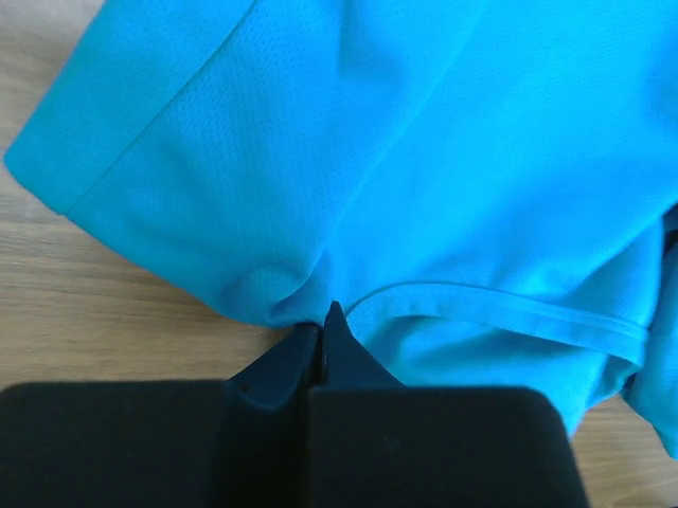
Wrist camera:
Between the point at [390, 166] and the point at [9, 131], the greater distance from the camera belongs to the point at [390, 166].
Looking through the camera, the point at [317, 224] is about 12.9 centimeters away.
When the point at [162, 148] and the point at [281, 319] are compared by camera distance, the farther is the point at [281, 319].
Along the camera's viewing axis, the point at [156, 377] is 14.9 centimeters out.
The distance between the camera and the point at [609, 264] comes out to 18.2 centimeters.
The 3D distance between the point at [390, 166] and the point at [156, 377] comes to 11.2 centimeters.
